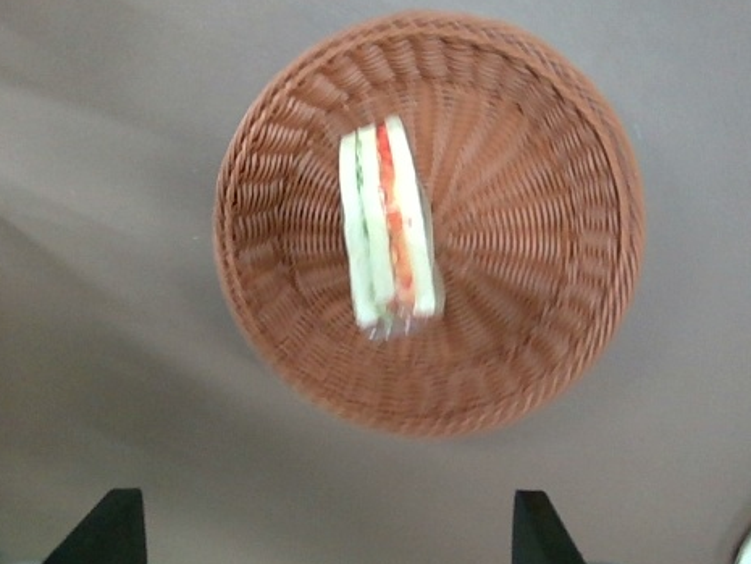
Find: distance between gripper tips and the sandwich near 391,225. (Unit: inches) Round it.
10 in
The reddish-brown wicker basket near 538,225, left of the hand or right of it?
right
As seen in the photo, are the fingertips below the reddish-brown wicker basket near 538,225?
yes
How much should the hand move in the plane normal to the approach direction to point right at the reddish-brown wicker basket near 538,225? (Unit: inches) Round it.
right: 5 in, up: 2 in
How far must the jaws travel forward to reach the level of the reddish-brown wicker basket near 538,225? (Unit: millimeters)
309 mm
